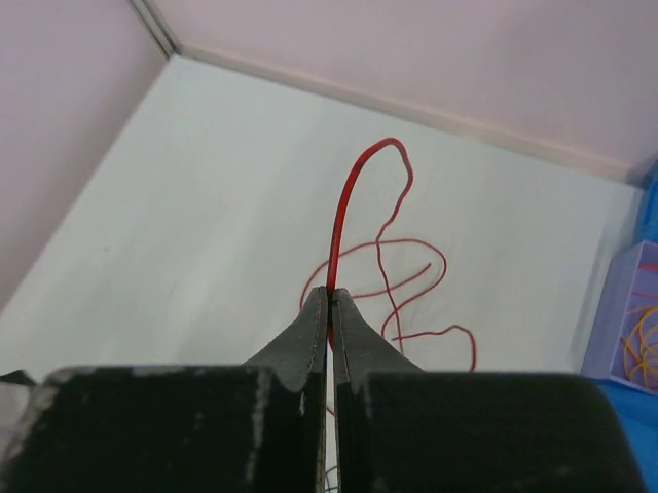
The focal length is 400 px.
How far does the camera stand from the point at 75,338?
589 millimetres

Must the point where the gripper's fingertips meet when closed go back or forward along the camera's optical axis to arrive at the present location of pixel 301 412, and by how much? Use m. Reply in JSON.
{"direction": "back", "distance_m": 0.103}

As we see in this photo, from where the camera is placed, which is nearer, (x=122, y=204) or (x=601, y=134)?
(x=601, y=134)

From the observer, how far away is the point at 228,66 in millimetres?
733

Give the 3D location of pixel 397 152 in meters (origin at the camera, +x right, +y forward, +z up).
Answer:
(0.099, 0.623, 0.150)

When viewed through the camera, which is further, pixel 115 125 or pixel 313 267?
pixel 115 125

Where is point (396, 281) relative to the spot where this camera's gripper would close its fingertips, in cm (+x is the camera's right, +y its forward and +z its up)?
(8.8, 40.6, -2.8)

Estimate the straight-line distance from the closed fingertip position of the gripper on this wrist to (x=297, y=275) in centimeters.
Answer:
43.1

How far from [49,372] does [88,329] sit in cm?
7.9

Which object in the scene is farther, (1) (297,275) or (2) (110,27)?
(2) (110,27)

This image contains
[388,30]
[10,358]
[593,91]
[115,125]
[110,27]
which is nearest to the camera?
[593,91]

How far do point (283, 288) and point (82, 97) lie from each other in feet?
1.55

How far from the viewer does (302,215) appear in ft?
1.99

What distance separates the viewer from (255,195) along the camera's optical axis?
0.63m

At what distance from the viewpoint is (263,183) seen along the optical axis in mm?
635

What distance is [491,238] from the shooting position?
55.8cm

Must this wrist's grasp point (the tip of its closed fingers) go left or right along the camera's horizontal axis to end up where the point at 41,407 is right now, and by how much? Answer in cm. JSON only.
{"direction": "left", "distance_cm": 2.3}

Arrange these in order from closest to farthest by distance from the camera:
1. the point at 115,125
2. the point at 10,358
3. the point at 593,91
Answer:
the point at 593,91
the point at 10,358
the point at 115,125

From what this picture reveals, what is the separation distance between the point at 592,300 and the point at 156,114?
2.440 ft

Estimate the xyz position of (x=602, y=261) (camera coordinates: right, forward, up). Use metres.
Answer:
(0.358, 0.528, -0.016)

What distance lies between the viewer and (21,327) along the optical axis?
1.992 feet

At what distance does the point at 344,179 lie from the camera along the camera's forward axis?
0.62 m

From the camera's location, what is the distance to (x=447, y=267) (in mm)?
553

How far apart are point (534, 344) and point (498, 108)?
1.088 ft

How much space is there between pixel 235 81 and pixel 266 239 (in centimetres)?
31.5

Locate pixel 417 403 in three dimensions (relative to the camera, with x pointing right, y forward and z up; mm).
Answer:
(7, 32, -12)

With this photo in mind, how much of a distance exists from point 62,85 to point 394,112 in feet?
1.73
